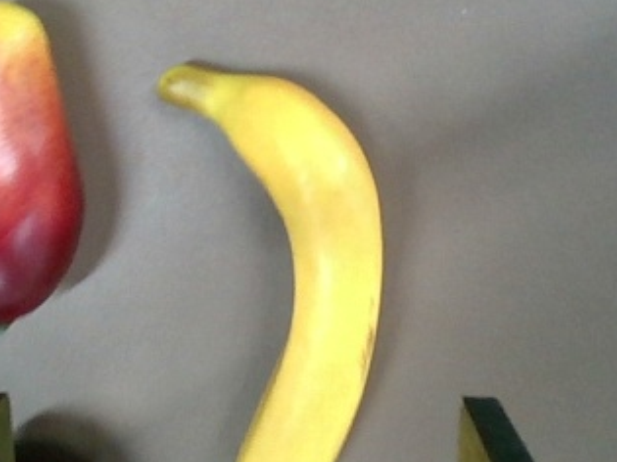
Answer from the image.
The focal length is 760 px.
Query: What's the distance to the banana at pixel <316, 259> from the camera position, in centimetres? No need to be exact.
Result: Approximately 28 centimetres
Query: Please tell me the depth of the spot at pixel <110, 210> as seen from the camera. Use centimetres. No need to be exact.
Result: Approximately 32 centimetres
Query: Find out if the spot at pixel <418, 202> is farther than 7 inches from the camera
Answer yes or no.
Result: Yes
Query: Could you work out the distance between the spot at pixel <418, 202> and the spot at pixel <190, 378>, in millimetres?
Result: Approximately 122 millimetres
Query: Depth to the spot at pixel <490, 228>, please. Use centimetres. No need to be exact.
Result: Approximately 31 centimetres
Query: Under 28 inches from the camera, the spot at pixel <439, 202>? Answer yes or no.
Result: Yes
